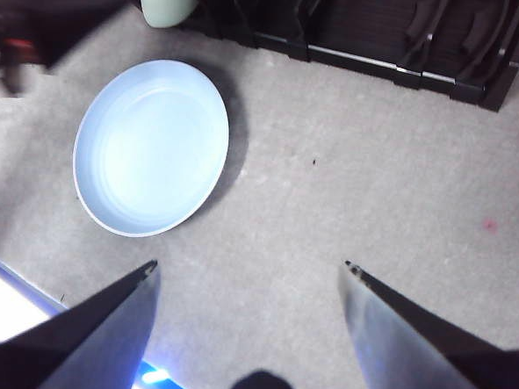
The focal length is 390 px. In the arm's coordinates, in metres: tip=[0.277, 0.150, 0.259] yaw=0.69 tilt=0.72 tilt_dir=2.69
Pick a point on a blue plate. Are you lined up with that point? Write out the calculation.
Blue plate: at (150, 147)
Spot straight below the gripper: (346, 293)
Offset right in the picture ~ -0.217 m
Offset up in the picture ~ 0.163 m
Picture right, in the arm's axes = (cos(yaw), sin(yaw)) = (cos(0.69), sin(0.69)) = (0.771, 0.637)
Picture up, in the arm's axes = (-sin(yaw), cos(yaw)) = (-0.637, 0.771)
Move = offset right * picture right + offset up * picture up = -0.217 * (0.771, 0.637) + 0.163 * (-0.637, 0.771) = (-0.271, -0.013) m
New position = tip + move = (0.277, 0.150) + (-0.271, -0.013) = (0.006, 0.137) m
Length of the move = sqrt((-0.271)**2 + (-0.013)**2) = 0.271 m
Lined up (within 0.02 m)? 0.271 >= 0.02, so no
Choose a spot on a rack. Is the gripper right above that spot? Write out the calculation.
Rack: at (455, 41)
Spot straight below the gripper: (346, 293)
Offset right in the picture ~ 0.110 m
Offset up in the picture ~ 0.221 m
Picture right, in the arm's axes = (cos(yaw), sin(yaw)) = (cos(0.69), sin(0.69)) = (0.771, 0.637)
Picture up, in the arm's axes = (-sin(yaw), cos(yaw)) = (-0.637, 0.771)
Move = offset right * picture right + offset up * picture up = 0.110 * (0.771, 0.637) + 0.221 * (-0.637, 0.771) = (-0.056, 0.240) m
New position = tip + move = (0.277, 0.150) + (-0.056, 0.240) = (0.221, 0.390) m
Length of the move = sqrt((-0.056)**2 + 0.240**2) = 0.246 m
Lined up (within 0.02 m)? 0.246 >= 0.02, so no
